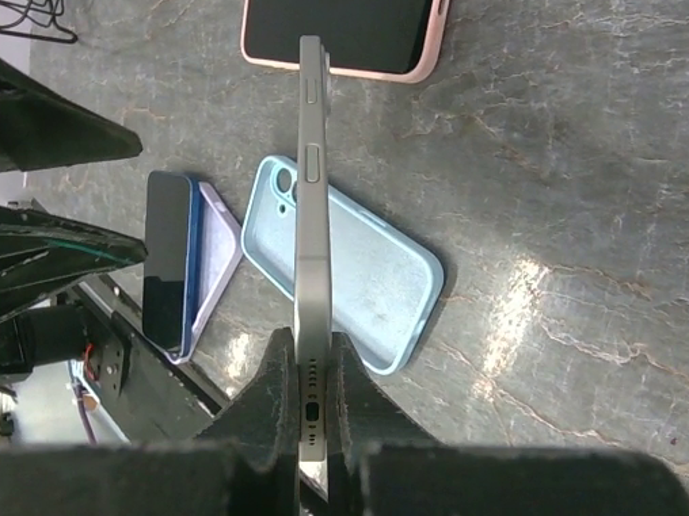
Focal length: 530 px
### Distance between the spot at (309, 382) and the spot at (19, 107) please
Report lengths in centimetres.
22.4

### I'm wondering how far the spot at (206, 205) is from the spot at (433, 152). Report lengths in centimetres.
19.6

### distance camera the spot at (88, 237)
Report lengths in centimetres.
21.7

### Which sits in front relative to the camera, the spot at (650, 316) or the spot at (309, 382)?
spot at (309, 382)

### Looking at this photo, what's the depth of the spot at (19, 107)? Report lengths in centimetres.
24.5

